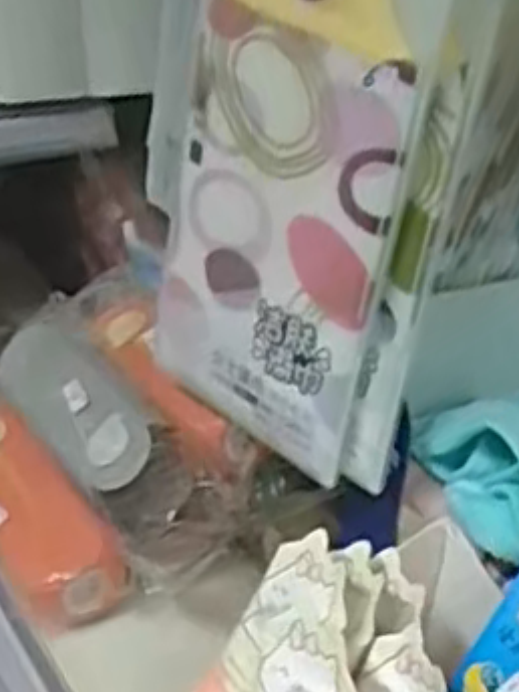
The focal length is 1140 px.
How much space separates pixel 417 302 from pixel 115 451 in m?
0.199

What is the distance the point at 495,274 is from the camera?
1.962 ft

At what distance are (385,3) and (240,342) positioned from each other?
17.9 centimetres

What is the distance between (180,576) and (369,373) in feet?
0.562

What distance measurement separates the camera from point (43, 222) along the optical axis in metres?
1.171

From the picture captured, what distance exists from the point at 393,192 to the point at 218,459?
21.5 cm

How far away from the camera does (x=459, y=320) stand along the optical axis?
1.978ft

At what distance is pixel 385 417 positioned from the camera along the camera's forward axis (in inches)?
21.92

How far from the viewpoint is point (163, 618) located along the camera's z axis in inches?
25.86

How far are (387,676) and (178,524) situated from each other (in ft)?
0.626

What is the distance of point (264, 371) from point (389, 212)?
0.380 feet

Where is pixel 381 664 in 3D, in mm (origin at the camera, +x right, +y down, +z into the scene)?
(50, 130, 449)

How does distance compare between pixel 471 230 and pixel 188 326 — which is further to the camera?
pixel 188 326

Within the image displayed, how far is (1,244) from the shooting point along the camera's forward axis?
1.202m

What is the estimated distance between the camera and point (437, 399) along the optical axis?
618mm

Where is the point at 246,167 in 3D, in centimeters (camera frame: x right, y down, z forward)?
(-0.6, -8.3, 56.3)

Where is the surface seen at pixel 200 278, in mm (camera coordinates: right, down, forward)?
(-31, -34, 612)

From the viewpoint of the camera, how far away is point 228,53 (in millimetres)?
551

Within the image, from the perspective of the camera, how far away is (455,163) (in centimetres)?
52.7
